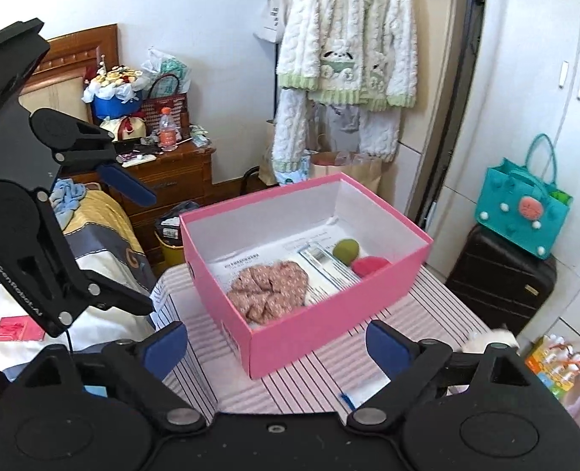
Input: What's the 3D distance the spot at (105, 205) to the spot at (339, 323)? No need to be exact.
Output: 98 centimetres
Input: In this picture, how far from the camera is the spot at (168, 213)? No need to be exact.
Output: 119 centimetres
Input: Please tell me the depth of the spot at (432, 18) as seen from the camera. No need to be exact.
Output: 95 centimetres
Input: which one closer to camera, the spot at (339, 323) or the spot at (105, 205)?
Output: the spot at (339, 323)
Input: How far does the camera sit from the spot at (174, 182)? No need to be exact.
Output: 119 centimetres
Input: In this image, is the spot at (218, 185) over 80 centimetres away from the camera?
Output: yes
